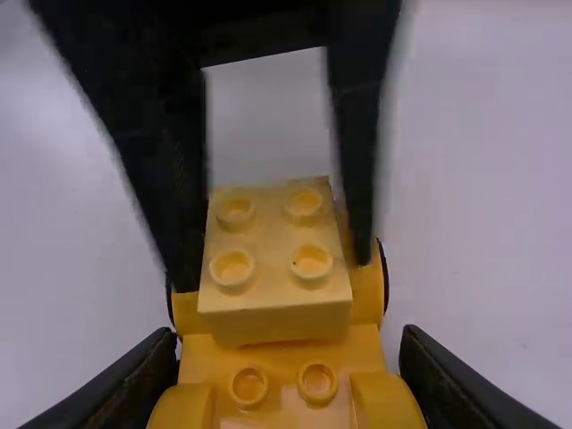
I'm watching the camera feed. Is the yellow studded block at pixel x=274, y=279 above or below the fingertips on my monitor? above
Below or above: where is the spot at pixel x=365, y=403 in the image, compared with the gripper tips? below
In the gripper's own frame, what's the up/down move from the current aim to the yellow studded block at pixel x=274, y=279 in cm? 3 cm up
